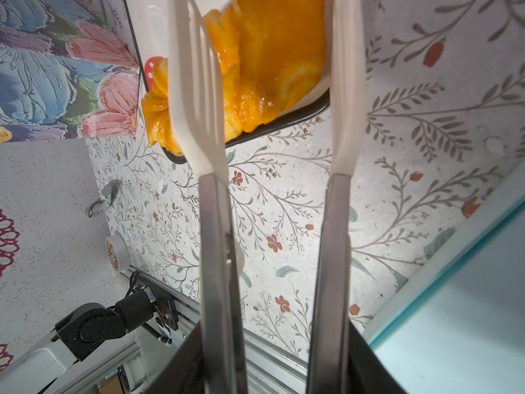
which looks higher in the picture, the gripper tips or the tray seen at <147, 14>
In the picture, the tray seen at <147, 14> appears higher than the gripper tips.

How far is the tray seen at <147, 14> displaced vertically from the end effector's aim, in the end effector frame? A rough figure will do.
Jog 15 cm up.

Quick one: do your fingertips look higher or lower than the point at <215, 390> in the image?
The fingertips are higher in the image.

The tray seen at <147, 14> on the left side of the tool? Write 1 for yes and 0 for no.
1

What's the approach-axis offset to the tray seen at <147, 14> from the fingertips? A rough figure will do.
The tray seen at <147, 14>: 26 cm.

